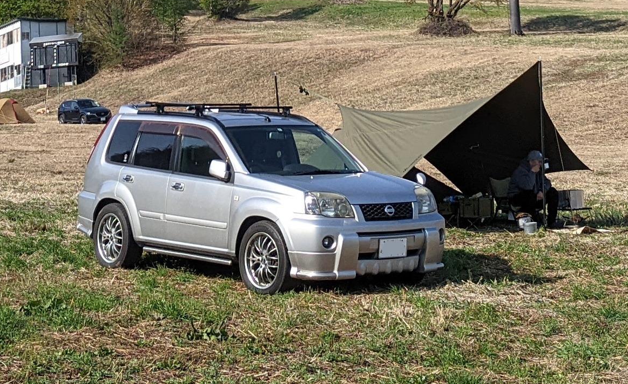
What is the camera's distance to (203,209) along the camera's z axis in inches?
392

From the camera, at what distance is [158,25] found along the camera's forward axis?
5998cm

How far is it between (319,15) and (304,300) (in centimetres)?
7203

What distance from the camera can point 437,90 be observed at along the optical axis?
135 ft

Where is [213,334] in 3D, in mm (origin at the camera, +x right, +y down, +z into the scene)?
(-729, 1030, 7602)

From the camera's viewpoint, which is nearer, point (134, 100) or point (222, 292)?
point (222, 292)

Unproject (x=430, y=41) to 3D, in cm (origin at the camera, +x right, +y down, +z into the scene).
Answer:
(611, -794, 5530)

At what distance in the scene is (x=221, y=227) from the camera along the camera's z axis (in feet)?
32.1

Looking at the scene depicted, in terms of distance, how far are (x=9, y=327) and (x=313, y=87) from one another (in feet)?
128

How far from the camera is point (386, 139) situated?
14.7m

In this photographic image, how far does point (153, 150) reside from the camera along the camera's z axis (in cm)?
1067

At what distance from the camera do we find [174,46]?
2397 inches

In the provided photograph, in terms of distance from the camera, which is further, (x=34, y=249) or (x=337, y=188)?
(x=34, y=249)

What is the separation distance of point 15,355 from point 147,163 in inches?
157

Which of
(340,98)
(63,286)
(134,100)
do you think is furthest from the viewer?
(134,100)

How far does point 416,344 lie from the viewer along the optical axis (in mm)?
7526

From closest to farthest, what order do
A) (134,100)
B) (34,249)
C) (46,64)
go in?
(34,249)
(134,100)
(46,64)

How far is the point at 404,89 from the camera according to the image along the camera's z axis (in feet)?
138

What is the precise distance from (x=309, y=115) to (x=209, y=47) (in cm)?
2380

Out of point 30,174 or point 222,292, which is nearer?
point 222,292

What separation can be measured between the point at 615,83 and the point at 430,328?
3195cm

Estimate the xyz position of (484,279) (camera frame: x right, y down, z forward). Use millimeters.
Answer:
(1656, 849, 10250)

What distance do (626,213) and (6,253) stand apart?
858cm
